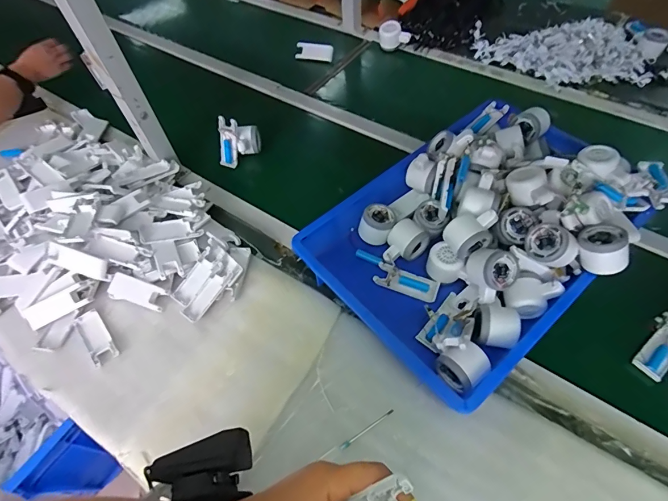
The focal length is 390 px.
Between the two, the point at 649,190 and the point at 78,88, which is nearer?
the point at 649,190

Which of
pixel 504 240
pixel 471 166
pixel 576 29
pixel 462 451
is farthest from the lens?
pixel 576 29

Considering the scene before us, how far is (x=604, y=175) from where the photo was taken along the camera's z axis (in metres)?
0.62

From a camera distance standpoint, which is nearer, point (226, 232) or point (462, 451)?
point (462, 451)

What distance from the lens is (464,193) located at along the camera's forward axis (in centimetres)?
63.8

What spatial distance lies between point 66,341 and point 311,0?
1166 millimetres

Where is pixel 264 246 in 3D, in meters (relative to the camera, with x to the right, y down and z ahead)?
(-0.128, -0.007, 0.717)

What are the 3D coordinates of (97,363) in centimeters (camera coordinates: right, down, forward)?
(-36.3, 17.3, 60.2)

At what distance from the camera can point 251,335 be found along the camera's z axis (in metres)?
0.62

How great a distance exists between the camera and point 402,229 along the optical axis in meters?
0.69

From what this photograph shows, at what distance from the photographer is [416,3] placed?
1.14 metres

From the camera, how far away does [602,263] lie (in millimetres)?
564

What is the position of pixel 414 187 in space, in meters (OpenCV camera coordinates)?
(0.150, -0.117, 0.723)

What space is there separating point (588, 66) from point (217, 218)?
0.94m

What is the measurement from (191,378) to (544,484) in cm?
49.7

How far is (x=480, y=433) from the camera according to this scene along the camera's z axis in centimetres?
52.2

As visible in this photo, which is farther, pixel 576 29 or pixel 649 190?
pixel 576 29

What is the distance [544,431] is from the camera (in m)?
0.52

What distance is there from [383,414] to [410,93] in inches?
32.74

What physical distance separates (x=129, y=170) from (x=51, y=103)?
40.9 centimetres

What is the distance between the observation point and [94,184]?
0.73 metres

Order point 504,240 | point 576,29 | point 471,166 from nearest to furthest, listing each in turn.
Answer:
point 504,240
point 471,166
point 576,29

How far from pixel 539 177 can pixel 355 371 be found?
0.41 meters
